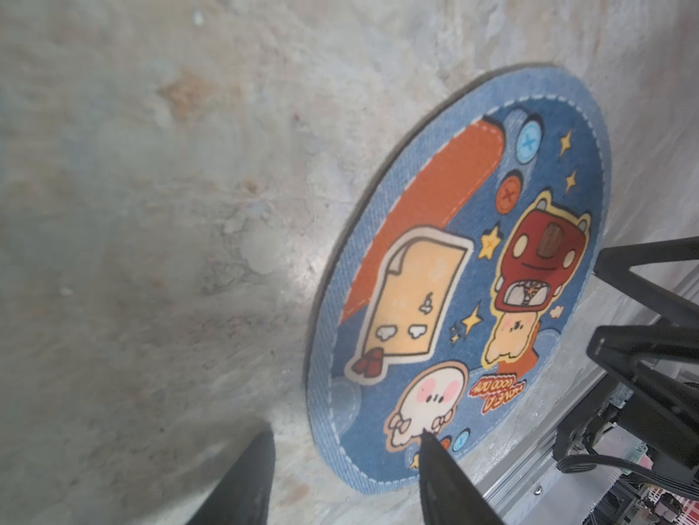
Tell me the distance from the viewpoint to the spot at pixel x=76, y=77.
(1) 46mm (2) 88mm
1
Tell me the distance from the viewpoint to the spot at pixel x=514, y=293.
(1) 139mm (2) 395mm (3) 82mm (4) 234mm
1
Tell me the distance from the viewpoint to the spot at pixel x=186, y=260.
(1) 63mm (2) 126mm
1
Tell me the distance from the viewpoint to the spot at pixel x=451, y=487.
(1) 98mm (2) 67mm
2
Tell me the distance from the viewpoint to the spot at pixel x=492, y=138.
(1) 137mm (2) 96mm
2
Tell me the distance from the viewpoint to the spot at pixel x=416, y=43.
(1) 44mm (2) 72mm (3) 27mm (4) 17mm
2
